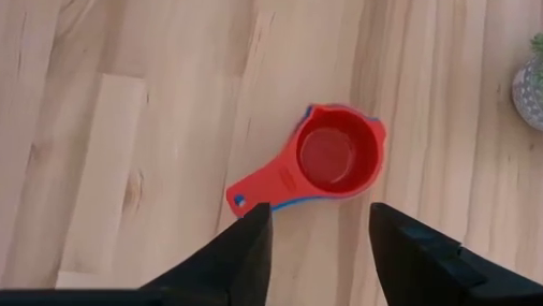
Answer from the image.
The point at x=100, y=281 has a depth from the camera of 33 cm.
Straight-line distance, the point at x=456, y=253 to the point at x=516, y=54: 41 cm.
Measured from the camera, the point at x=516, y=54 is 38 cm away.
From the lens, the point at x=456, y=253 is about 7 cm away.
The point at x=243, y=171 lies at roughly 35 cm from the camera.
